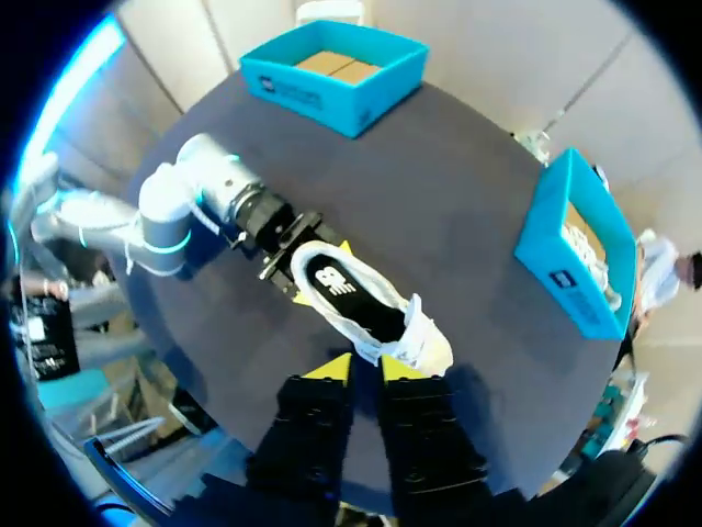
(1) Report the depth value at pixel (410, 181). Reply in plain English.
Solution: Maybe 421 mm.
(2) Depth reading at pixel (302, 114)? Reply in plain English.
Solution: It's about 436 mm away.
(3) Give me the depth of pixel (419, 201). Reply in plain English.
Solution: Approximately 415 mm.
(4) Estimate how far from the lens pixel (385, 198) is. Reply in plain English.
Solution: The depth is 412 mm.
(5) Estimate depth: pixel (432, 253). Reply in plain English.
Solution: That's 400 mm.
